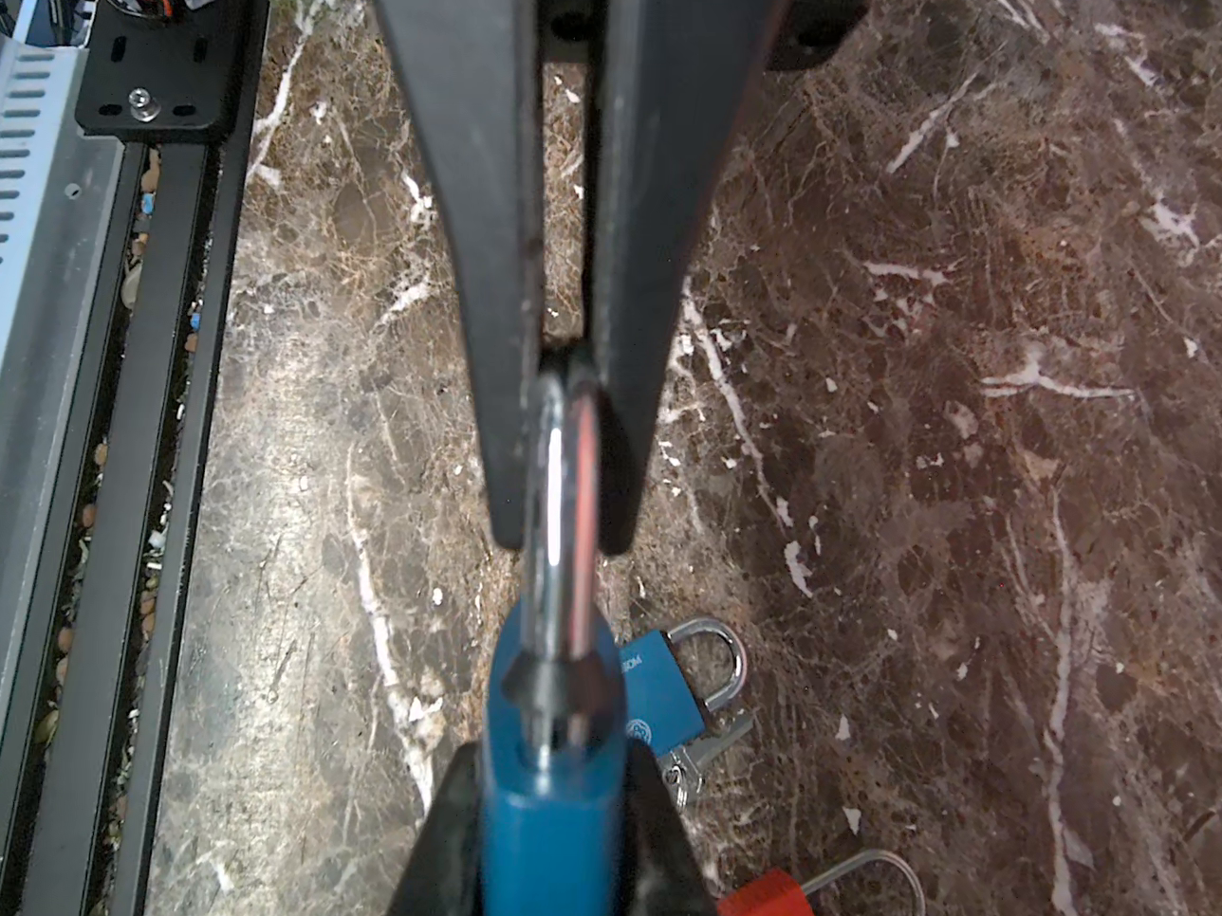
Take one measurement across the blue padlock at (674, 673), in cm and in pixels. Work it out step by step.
Physical size ≈ 4.1 cm
Edge pixels: (650, 633), (707, 726)
Apparent size = √((707 - 650)² + (726 - 633)²) = 109 px
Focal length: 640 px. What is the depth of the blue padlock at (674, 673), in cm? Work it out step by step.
Distance from the camera = focal length × physical size / apparent size = 640 × 4.1 / 109 = 24.1 cm
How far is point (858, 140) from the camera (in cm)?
33.0
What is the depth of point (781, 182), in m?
0.321
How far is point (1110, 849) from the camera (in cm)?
23.8
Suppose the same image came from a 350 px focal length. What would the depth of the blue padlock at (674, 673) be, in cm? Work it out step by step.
Distance from the camera = focal length × physical size / apparent size = 350 × 4.1 / 109 = 13.2 cm
